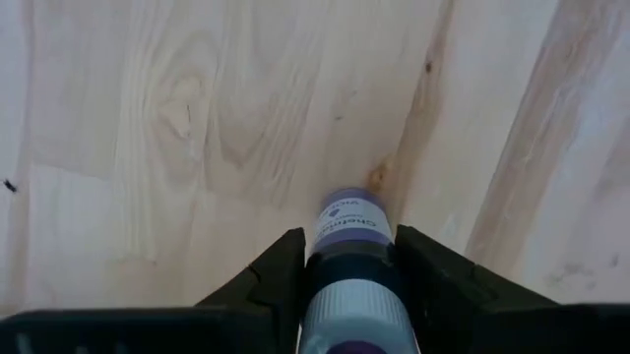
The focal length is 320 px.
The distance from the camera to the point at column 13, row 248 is 0.174m.
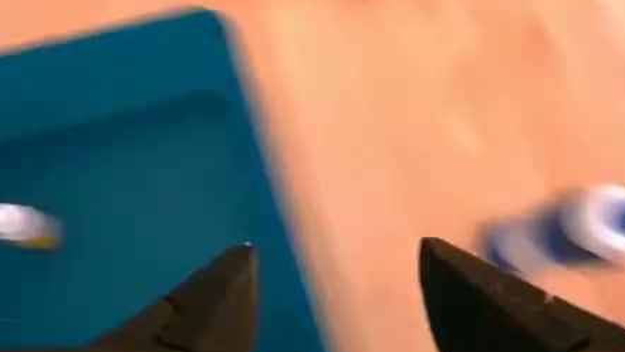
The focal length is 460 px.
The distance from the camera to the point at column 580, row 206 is 0.199m.
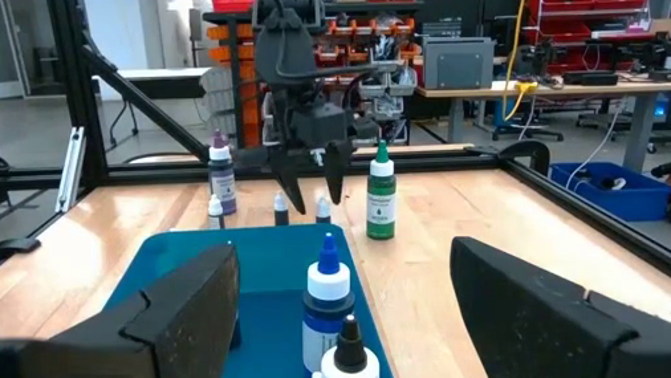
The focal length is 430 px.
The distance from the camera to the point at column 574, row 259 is 0.494m.
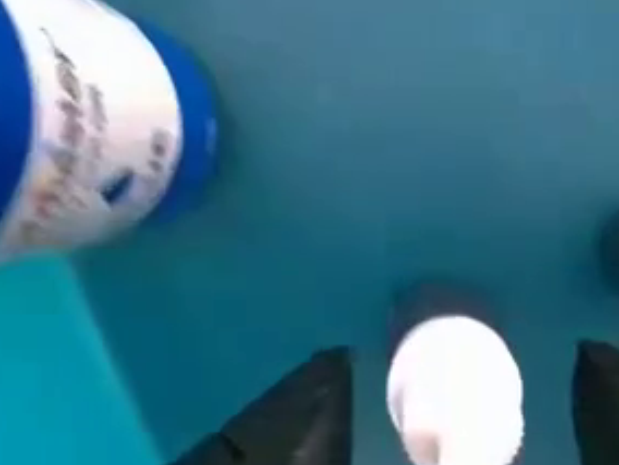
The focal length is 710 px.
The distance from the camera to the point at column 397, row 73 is 0.121m.
